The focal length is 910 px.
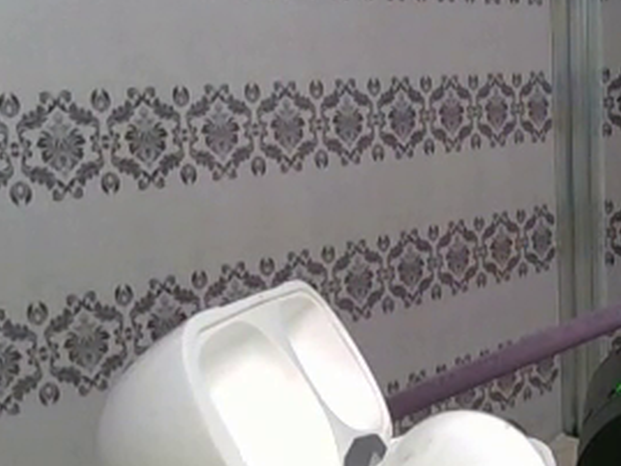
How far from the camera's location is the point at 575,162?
0.91 meters

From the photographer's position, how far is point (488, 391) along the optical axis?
88.1cm

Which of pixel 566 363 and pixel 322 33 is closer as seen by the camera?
pixel 322 33

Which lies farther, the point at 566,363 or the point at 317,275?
the point at 566,363

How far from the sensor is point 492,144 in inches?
33.99

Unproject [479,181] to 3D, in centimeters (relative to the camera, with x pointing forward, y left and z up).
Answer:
(85.6, -16.1, 5.0)

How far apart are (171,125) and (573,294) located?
0.48m

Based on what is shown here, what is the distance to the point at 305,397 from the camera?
0.285 ft

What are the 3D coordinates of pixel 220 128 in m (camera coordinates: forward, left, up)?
(0.694, 0.064, 0.077)

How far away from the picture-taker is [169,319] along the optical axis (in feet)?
2.23

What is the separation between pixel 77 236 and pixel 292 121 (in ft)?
0.63

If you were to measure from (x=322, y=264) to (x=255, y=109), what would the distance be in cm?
13.8

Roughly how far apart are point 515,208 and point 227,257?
327 mm

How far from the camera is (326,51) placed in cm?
74.4

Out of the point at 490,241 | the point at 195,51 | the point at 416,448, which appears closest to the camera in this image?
the point at 416,448

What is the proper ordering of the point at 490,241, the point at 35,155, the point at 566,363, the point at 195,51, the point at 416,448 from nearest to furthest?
the point at 416,448 → the point at 35,155 → the point at 195,51 → the point at 490,241 → the point at 566,363

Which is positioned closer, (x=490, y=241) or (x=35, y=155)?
(x=35, y=155)

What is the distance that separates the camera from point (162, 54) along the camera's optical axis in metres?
0.67

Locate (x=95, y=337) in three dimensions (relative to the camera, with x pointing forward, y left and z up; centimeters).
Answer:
(65.0, 14.5, -7.2)

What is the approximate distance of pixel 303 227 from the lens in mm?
745

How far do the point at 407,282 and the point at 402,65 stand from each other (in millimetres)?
191

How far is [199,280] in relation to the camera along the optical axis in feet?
2.27
